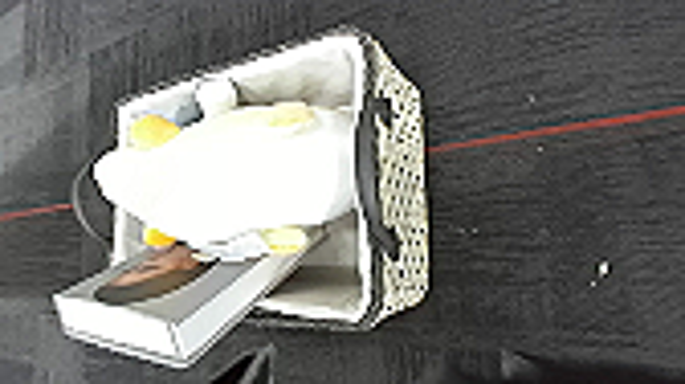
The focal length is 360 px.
From where the picture was taken, the spot at [621, 345] is about 0.36 metres away.
Of the spot at [214, 357] and the spot at [393, 120], the more distant from the viewpoint is the spot at [214, 357].
The distance from the camera to the spot at [576, 353] comes out to 0.38 metres.
The camera depth at the spot at [540, 288] is 0.40 metres.
For the spot at [344, 271] versus the spot at [205, 279], closer to the camera is the spot at [205, 279].
The spot at [621, 345] and the spot at [393, 120] sit about 0.33 metres from each other.
From the spot at [344, 271] to the spot at [214, 357] it is 0.31 metres.
distance from the spot at [205, 279] to the spot at [540, 288] is roughly 0.36 metres
